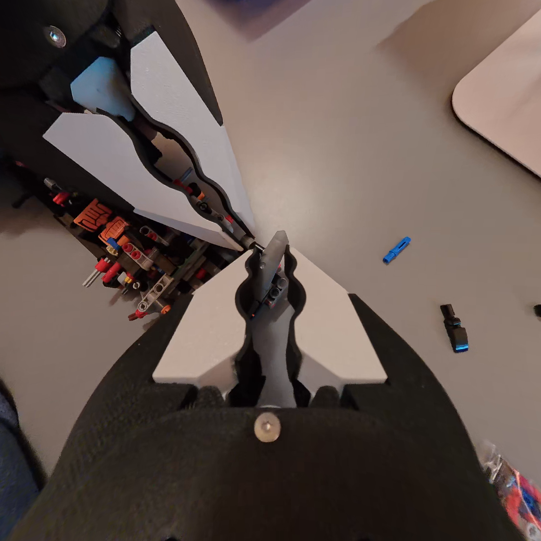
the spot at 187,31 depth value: 97 mm
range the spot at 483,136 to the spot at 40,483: 425 mm
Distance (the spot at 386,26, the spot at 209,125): 225 mm
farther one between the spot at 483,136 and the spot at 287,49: the spot at 287,49
